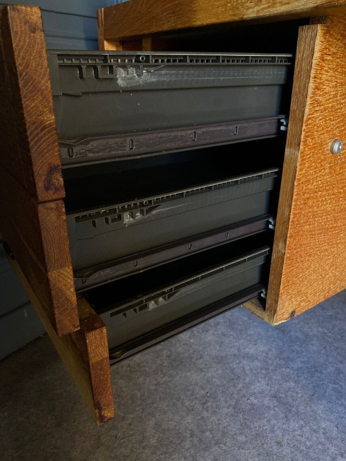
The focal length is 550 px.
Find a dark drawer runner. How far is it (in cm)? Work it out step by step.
Location: (182, 325)
Edge pixels: (109, 358), (263, 286)
Apparent size = √((263 - 109)² + (358 - 286)²) = 170 px
True size ≈ 28.0 cm
Depth = focal length × true size / apparent size = 550 × 28.0 / 170 = 90.6 cm
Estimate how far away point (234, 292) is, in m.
0.98
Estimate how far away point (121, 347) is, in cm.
84.9
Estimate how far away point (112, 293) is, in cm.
94.2
